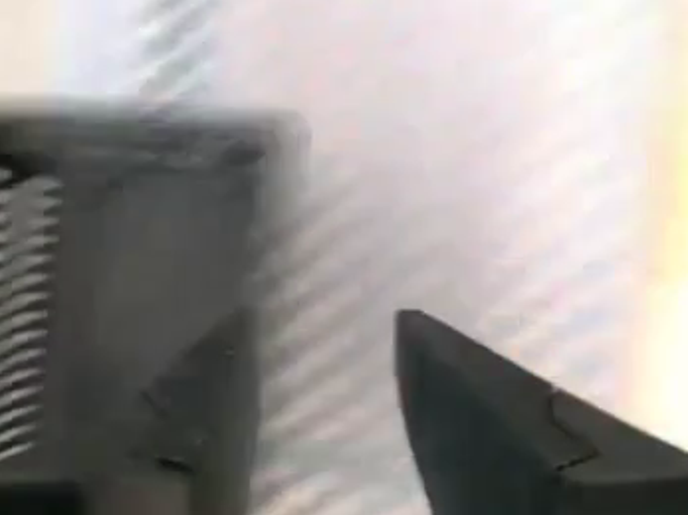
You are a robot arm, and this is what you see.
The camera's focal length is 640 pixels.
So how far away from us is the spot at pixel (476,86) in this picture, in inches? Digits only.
13.7
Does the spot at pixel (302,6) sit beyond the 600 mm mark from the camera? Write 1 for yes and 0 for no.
0
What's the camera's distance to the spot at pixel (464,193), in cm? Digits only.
34.8
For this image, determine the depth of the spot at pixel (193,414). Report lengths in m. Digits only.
0.068
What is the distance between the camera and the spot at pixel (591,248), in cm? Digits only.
34.1
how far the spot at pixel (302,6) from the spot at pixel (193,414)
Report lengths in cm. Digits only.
33.3
